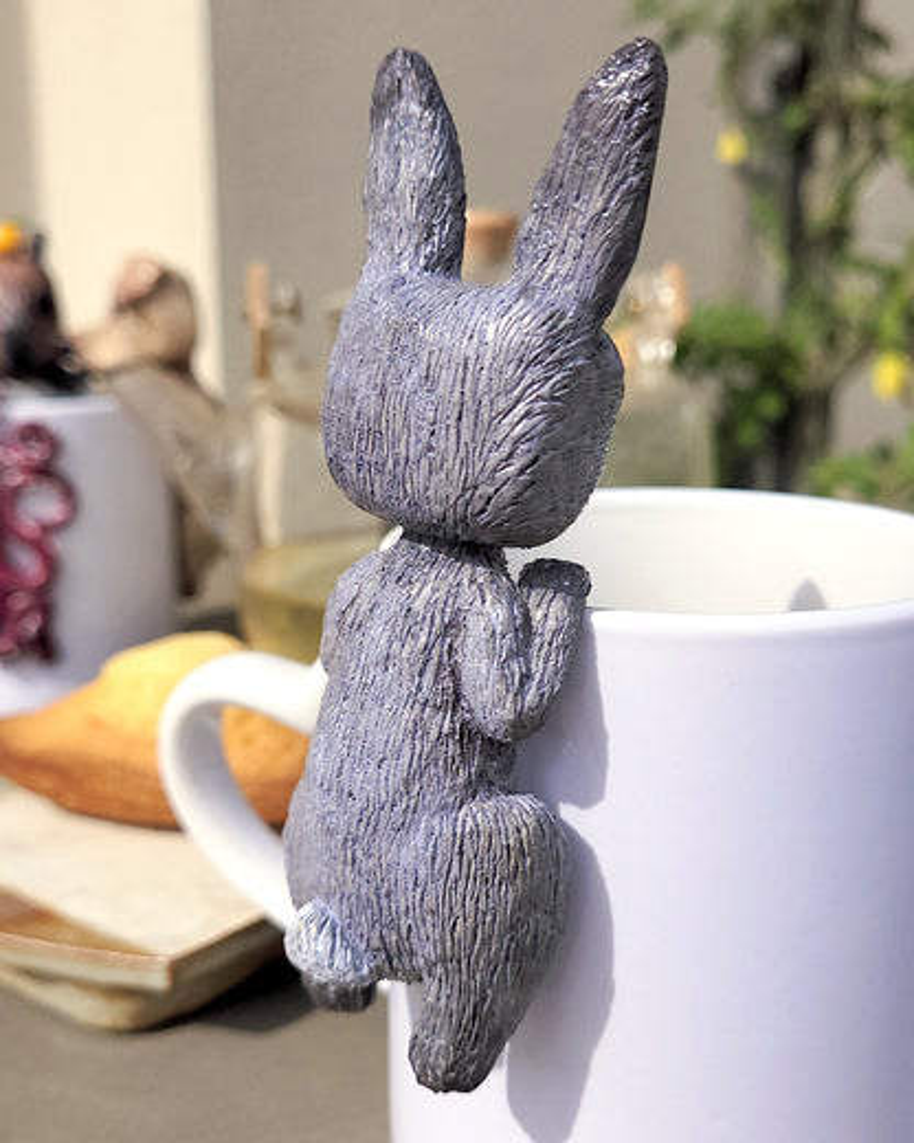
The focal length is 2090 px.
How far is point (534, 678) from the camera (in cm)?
27.9
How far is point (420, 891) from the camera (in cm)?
28.4
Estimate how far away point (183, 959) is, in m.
0.382
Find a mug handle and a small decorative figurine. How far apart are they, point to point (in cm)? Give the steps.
Mug handle: at (214, 777), depth ≈ 37.0 cm
Small decorative figurine: at (444, 594), depth ≈ 28.6 cm
Gap across the image ≈ 5.3 cm
Depth gap = 37.0 - 28.6 = 8.4 cm
Total distance = sqrt(gap across the image^2 + depth gap^2) = sqrt(5.3^2 + 8.4^2) = 9.9 cm
